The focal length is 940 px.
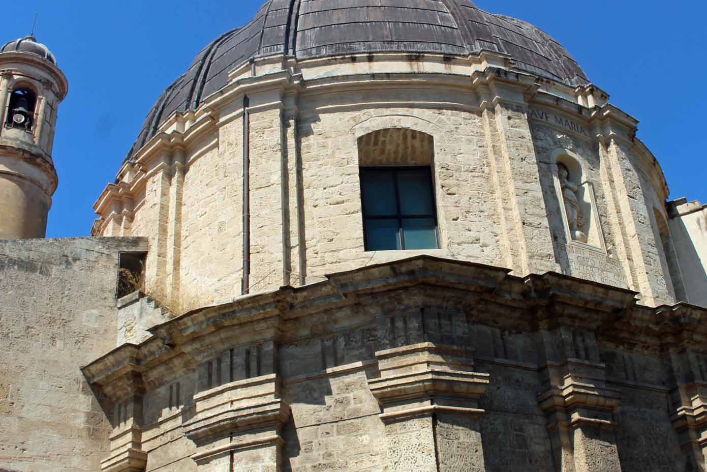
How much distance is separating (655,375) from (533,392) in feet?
6.73

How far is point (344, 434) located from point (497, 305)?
2.31 meters

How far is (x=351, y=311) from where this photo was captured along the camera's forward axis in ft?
34.6

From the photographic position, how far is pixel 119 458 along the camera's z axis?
11.7m

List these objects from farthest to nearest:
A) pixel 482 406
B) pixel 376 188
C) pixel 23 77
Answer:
pixel 23 77, pixel 376 188, pixel 482 406

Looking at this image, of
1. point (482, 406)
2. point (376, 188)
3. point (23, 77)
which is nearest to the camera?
point (482, 406)

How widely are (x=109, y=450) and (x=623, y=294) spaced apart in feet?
22.1

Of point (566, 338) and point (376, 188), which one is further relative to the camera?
point (376, 188)

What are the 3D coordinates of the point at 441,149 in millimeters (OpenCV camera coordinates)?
(1212, -1195, 12846)

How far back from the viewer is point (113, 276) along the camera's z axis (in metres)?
13.4

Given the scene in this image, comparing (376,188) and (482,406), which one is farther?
(376,188)

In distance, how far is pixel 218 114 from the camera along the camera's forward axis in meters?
13.4

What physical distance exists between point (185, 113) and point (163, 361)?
14.4 feet

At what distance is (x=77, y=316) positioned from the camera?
508 inches

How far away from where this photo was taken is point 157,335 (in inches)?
440

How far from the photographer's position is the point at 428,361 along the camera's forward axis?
9.91 metres

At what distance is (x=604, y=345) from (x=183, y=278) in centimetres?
575

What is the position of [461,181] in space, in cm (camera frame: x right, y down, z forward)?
(147, -74, 1262)

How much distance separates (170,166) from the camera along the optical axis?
14158 millimetres

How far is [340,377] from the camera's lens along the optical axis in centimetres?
1041

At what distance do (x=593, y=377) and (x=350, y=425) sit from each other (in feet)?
9.40

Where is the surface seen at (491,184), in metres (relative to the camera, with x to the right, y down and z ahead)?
(1.88, -0.70, 12.62)

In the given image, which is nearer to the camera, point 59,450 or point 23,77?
point 59,450
